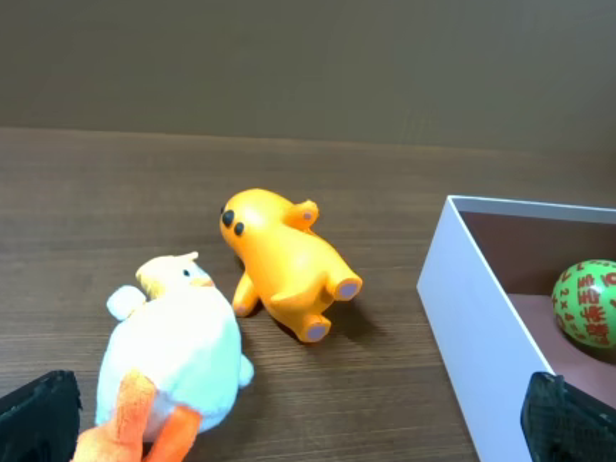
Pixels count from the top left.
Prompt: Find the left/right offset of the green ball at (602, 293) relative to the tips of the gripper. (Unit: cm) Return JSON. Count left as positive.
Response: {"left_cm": -21.2}

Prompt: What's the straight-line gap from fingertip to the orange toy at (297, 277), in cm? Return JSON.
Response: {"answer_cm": 21.1}

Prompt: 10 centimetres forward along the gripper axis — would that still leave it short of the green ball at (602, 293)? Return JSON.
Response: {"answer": true}

